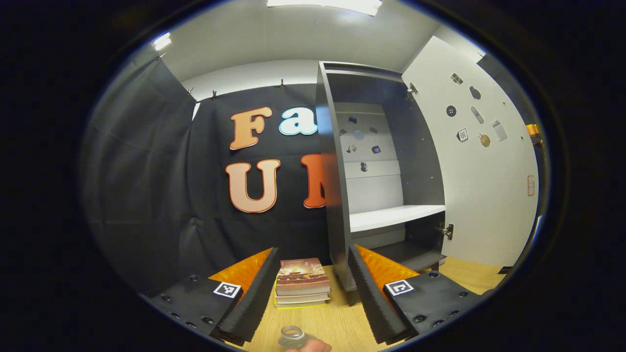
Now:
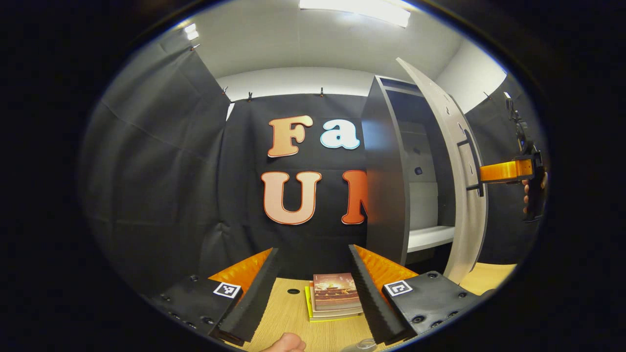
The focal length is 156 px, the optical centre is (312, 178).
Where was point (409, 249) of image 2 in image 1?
[352, 229]
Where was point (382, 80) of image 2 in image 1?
[327, 65]
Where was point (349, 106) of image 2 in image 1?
[308, 94]
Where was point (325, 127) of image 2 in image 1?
[284, 116]
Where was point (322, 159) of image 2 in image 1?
[281, 146]
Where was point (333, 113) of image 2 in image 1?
[292, 102]
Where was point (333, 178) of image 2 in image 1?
[291, 164]
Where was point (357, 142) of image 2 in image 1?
[315, 127]
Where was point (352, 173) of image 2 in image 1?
[310, 157]
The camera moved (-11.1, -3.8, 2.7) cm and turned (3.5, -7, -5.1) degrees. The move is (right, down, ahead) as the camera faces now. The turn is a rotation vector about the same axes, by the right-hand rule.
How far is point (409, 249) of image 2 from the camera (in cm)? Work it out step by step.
In image 1: (352, 229)
Lens distortion: too large to triangulate
Depth by eye: about 29.5 cm
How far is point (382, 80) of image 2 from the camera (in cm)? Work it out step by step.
In image 1: (327, 65)
Lens distortion: too large to triangulate
Depth by eye: about 43.6 cm
